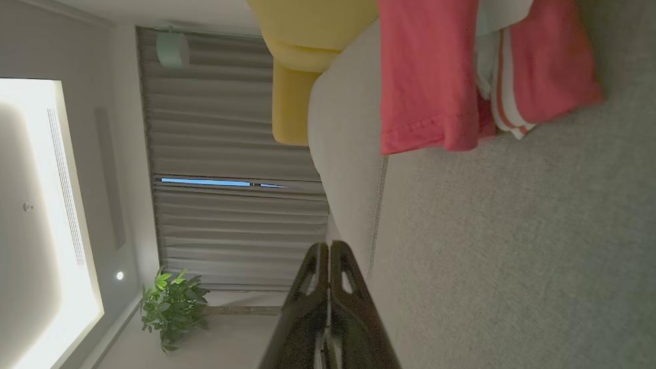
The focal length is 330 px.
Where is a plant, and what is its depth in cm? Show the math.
Pixel: (172, 305)
Edge pixels: (173, 350), (174, 278)
Size in pixels = √((174 − 173)² + (350 − 278)²) = 72 px
Physical size ≈ 72.9 cm
Depth = focal length × physical size / size in pixels = 330 × 72.9 / 72 = 334.1 cm
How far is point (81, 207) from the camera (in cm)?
287.0
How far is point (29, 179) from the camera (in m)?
2.333
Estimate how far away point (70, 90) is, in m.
2.700
